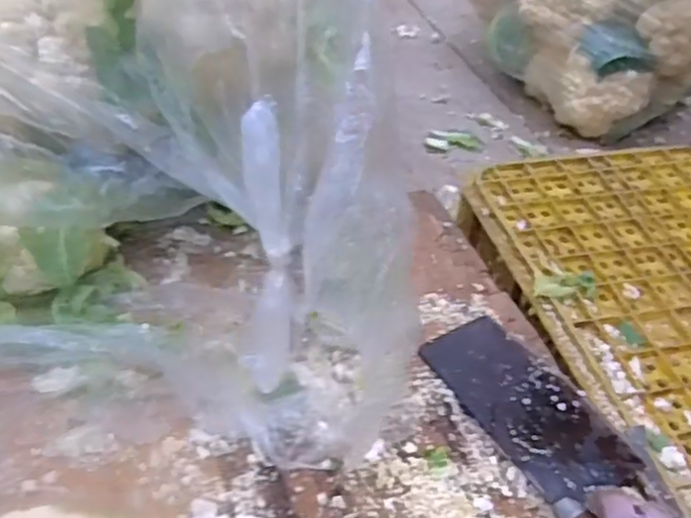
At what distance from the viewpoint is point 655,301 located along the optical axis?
0.678 meters

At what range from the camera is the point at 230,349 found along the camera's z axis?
0.554m

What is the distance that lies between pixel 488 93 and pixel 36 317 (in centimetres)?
122.7

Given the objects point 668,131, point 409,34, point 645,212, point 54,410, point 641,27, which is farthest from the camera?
point 409,34

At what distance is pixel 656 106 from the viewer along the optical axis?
1519mm

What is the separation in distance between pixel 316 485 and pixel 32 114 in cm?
33.6

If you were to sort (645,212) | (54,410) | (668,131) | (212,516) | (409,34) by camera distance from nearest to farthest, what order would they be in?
1. (212,516)
2. (54,410)
3. (645,212)
4. (668,131)
5. (409,34)

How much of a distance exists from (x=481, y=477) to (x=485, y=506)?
2.4cm

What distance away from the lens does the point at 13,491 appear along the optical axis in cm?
47.6

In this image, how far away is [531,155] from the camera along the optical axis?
4.694 ft

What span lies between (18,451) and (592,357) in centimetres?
45.2

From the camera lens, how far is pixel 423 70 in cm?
167.7

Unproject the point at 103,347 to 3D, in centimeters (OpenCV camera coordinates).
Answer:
(-17.1, 6.4, 52.0)

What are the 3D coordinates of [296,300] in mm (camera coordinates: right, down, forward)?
(-33, 30, 498)

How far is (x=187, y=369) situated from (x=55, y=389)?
99 mm

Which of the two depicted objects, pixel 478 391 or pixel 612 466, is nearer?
pixel 612 466

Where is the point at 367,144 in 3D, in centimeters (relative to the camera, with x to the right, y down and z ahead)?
(1.4, -6.6, 44.5)

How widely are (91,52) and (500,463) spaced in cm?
42.5

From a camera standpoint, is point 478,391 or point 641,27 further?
point 641,27

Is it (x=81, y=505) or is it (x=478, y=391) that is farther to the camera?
(x=478, y=391)

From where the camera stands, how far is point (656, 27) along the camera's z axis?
1374 mm

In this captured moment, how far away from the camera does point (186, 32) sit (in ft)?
1.651

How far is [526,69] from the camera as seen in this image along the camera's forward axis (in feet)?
5.212
